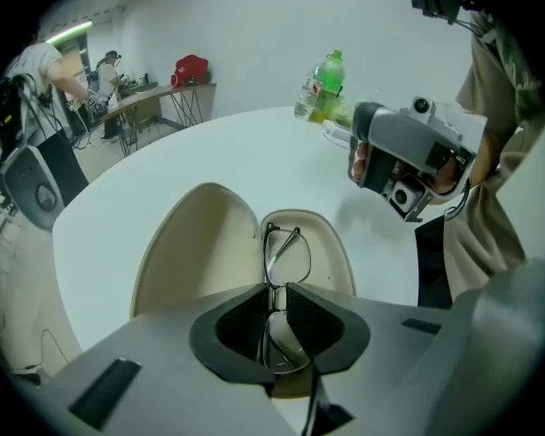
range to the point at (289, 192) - 19.5 centimeters
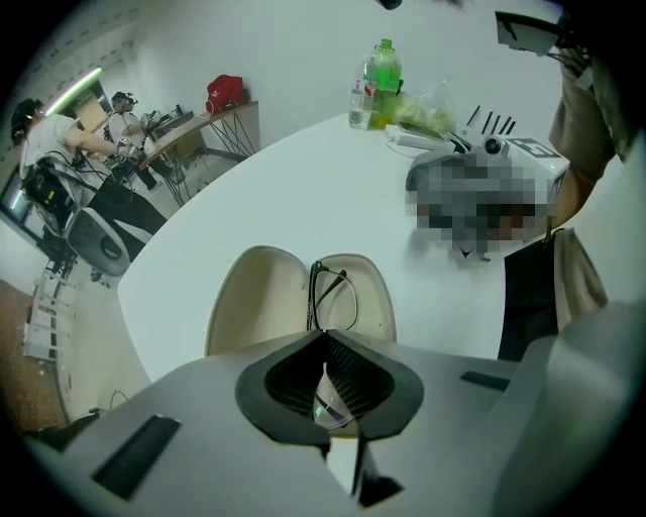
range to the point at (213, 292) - 16.4 centimeters
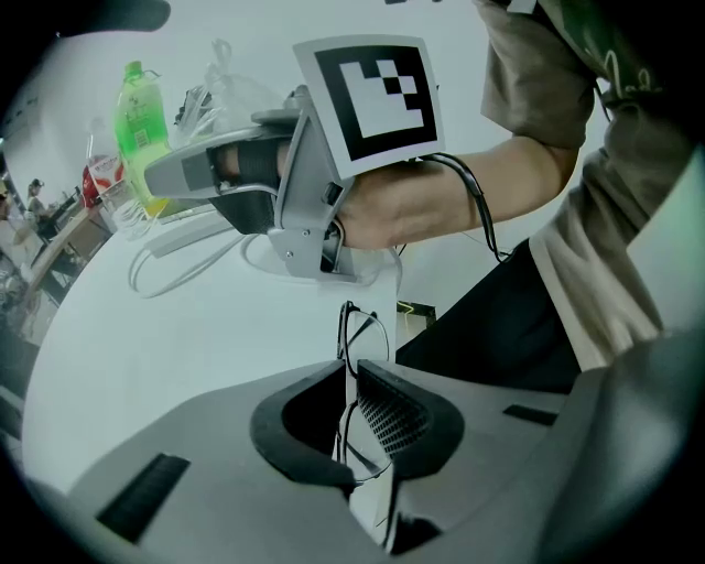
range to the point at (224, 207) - 11.9 centimeters
